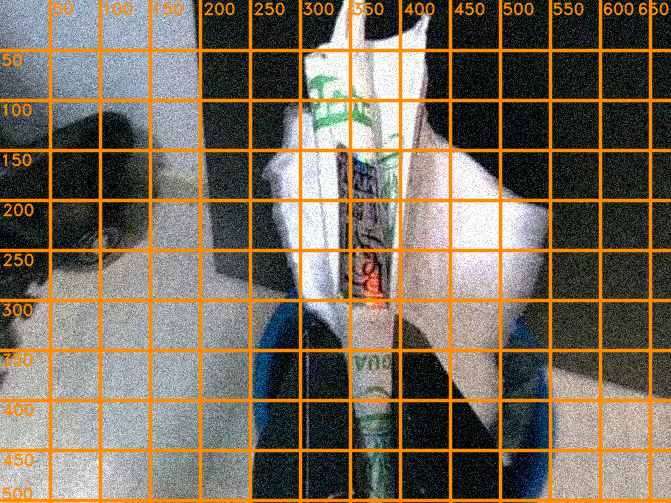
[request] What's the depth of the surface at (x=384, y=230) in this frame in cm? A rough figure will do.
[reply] roughly 9 cm
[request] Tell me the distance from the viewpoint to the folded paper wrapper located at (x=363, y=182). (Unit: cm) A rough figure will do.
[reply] roughly 9 cm
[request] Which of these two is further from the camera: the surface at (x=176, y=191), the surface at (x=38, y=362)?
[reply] the surface at (x=176, y=191)
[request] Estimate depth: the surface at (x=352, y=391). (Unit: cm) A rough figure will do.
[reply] roughly 8 cm
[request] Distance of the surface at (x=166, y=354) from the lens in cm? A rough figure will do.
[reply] roughly 77 cm
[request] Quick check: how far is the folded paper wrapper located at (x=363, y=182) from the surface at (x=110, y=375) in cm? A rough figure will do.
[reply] roughly 76 cm
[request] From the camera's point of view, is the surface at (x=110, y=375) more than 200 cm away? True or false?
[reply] false
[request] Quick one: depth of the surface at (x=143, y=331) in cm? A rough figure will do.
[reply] roughly 78 cm
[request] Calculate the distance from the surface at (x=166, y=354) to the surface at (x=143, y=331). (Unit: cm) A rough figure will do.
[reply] roughly 5 cm
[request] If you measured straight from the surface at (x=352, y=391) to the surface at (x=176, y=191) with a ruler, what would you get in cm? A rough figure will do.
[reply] roughly 83 cm
